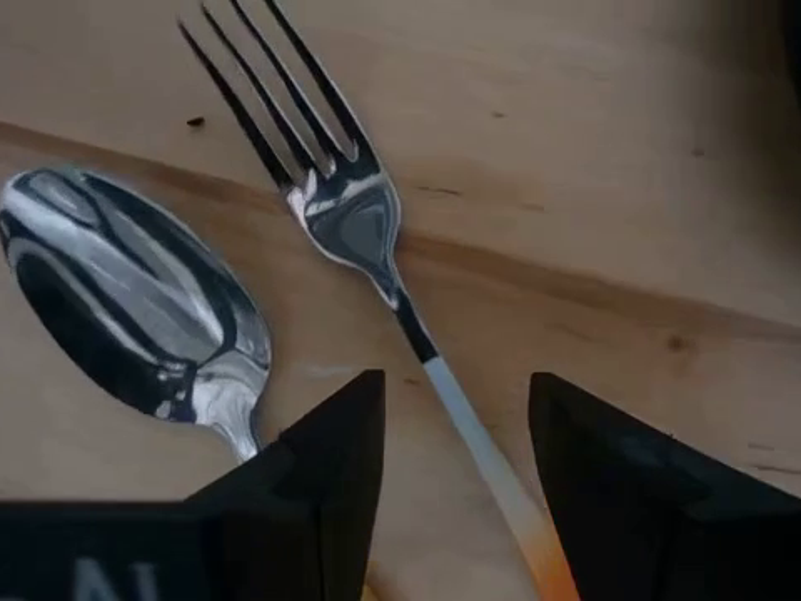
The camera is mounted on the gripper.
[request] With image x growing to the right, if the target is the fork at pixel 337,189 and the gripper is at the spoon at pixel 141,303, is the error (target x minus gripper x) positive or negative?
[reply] Positive
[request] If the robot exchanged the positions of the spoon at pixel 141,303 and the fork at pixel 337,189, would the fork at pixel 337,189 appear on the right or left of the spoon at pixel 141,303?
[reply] Left
